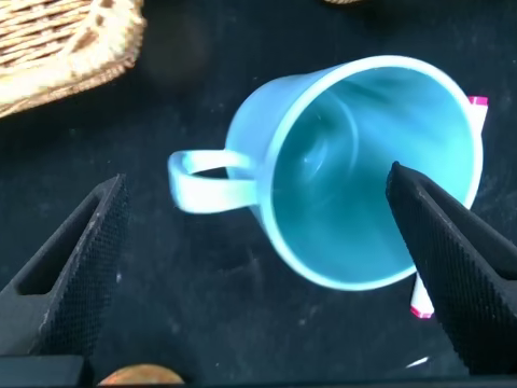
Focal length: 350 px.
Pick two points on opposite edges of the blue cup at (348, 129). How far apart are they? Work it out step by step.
Physical size ≈ 6.9 cm
Opposite edges: (279, 255), (390, 55)
Size in the image = √((390 − 279)² + (255 − 55)²) = 229 px
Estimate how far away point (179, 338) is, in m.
0.217
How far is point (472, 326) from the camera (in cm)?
7.5
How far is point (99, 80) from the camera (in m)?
0.169
